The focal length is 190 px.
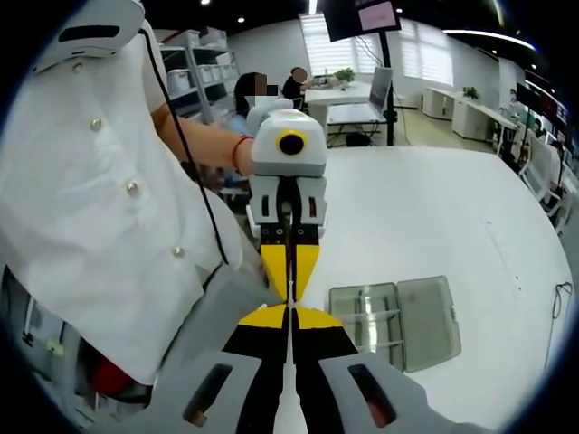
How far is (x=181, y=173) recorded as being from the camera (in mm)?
225

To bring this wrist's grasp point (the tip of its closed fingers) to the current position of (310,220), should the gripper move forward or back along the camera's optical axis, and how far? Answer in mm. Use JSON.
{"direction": "forward", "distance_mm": 53}

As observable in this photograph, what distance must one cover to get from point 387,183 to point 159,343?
2.149 ft

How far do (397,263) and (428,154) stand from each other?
1.938ft

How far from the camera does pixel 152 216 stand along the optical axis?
16.2 cm

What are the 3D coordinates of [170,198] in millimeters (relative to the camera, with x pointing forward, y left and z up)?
(189, 138, 27)

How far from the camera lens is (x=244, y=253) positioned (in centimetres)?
34.8

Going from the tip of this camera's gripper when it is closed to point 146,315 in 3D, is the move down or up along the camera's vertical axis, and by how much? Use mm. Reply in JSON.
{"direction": "down", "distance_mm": 37}

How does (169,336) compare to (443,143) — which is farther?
(443,143)

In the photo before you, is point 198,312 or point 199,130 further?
point 199,130

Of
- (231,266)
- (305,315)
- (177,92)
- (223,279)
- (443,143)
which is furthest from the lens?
(443,143)

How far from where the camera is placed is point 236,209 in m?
1.213

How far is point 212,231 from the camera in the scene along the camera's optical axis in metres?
0.245

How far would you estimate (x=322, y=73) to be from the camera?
3.560m

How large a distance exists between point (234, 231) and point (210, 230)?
0.074 m

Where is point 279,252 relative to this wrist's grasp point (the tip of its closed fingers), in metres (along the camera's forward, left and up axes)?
(0.032, 0.013, 0.036)

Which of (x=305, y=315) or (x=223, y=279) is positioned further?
(x=223, y=279)

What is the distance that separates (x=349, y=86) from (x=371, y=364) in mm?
3326

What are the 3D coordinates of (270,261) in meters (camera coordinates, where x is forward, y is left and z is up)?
(0.155, 0.017, -0.033)

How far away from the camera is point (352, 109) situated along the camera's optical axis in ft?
2.744

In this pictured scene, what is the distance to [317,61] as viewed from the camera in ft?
11.050

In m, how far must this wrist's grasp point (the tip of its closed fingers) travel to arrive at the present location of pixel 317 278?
0.255

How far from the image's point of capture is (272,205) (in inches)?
7.20

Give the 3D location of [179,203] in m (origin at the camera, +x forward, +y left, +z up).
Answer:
(0.203, 0.133, 0.021)

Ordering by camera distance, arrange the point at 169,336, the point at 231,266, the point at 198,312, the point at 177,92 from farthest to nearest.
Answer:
1. the point at 177,92
2. the point at 231,266
3. the point at 198,312
4. the point at 169,336

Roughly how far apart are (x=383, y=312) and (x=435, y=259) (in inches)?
6.98

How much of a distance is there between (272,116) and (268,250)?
0.125 metres
